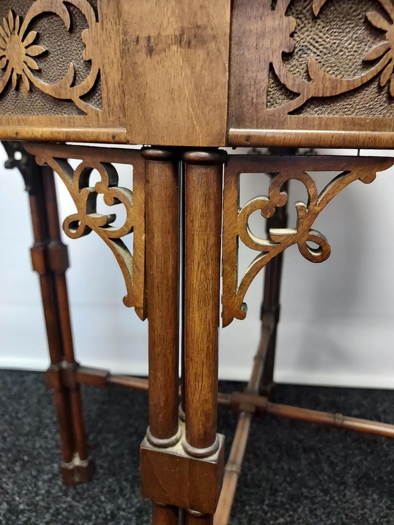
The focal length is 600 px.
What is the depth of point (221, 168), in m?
0.52
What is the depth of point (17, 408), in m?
1.02
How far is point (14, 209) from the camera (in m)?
1.08
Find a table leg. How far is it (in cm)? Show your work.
Position in the image: (272, 296)
Endpoints: (266, 394), (286, 183)
Apparent span = √((286 - 266)² + (394 - 183)²) = 212 px
Physical span ≈ 33.9 cm
Depth = focal length × physical span / apparent span = 600 × 33.9 / 212 = 95.9 cm
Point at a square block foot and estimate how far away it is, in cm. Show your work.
Position in the image: (77, 471)
Endpoints: (61, 477), (94, 464)
Apparent span = √((94 - 61)² + (477 - 464)²) = 35 px
Physical span ≈ 4.9 cm
Depth = focal length × physical span / apparent span = 600 × 4.9 / 35 = 84.0 cm
